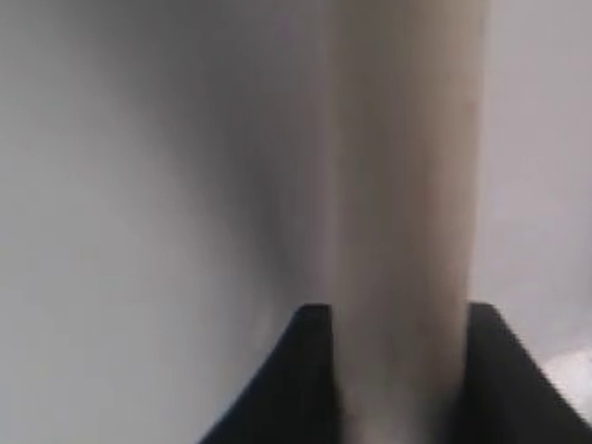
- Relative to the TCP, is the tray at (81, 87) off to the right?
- no
